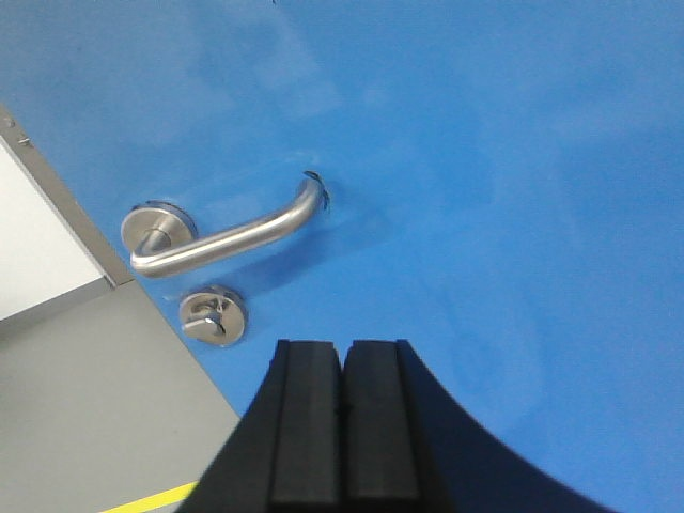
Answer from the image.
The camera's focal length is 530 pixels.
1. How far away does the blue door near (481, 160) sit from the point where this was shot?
34.4 centimeters
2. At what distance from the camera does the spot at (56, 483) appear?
194.9 centimeters
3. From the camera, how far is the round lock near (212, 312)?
41.2 centimeters
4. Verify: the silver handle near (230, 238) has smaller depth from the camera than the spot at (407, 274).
Yes
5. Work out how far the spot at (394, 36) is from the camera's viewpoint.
30.9 centimeters
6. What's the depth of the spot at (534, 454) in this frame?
50.3 centimeters
